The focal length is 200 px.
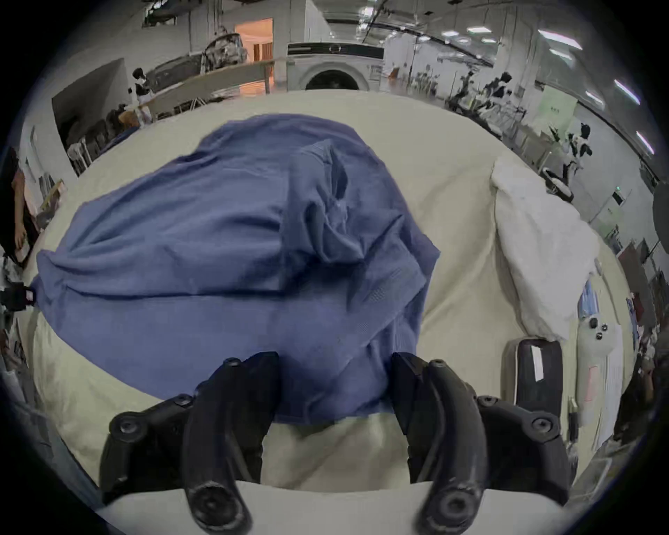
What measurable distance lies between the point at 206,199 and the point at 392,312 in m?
0.201

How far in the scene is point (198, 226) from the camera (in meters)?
0.145

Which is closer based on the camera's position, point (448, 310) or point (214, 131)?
point (448, 310)

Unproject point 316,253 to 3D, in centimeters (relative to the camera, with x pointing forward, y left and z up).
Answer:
(12.8, 1.2, 0.9)

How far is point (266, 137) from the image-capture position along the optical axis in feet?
0.649

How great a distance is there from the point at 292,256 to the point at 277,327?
48 mm

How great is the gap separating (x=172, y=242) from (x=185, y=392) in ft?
0.408

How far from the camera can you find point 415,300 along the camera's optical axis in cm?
12.0

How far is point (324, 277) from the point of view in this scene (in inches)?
4.97

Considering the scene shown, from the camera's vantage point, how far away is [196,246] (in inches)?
5.32

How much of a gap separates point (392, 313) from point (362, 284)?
26 millimetres

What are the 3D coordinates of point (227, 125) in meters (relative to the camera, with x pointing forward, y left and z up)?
(0.190, 0.139, 0.186)

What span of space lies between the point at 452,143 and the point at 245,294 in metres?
0.410

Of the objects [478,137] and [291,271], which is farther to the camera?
[478,137]

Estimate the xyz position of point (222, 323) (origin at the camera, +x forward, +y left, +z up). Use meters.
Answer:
(0.107, 0.070, -0.035)

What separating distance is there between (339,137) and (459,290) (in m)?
0.203

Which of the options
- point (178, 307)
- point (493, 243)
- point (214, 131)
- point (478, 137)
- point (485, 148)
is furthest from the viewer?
point (478, 137)

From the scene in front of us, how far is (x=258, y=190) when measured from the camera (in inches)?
6.69

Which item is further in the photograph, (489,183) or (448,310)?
(489,183)

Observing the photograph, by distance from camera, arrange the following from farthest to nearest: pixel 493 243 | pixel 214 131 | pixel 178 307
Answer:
pixel 214 131 → pixel 493 243 → pixel 178 307

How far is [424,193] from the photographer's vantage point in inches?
7.05

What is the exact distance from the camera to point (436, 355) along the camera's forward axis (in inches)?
3.92

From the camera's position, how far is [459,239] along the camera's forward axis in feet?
0.482
